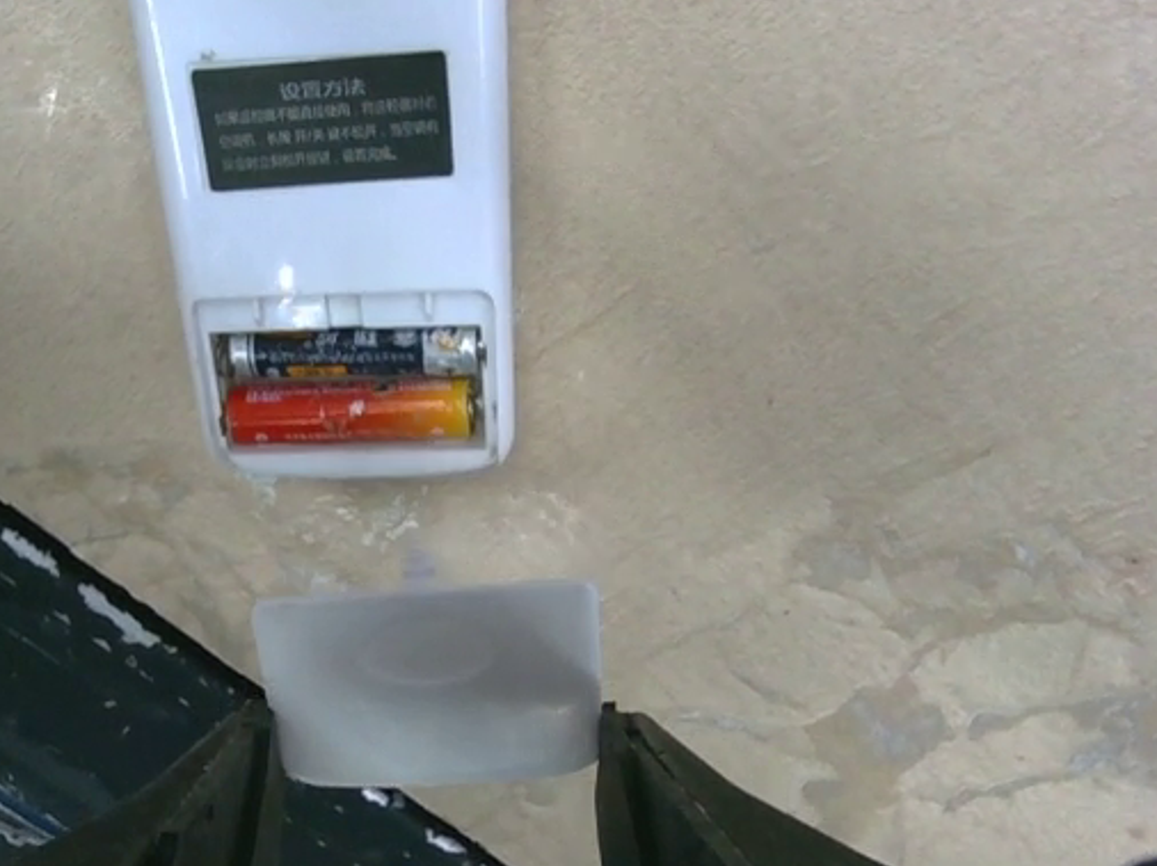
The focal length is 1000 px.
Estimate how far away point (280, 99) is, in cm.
14.2
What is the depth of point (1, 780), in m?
0.224
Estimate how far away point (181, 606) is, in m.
0.206
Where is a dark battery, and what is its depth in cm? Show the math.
Position in the image: (321, 355)
Edge pixels: (220, 355), (481, 351)
Size in the image = sqrt((481 - 220)^2 + (355 - 351)^2) = 261 px
True size: about 4.4 cm
Distance = focal length * true size / size in the image = 1000 * 4.4 / 261 = 16.9 cm
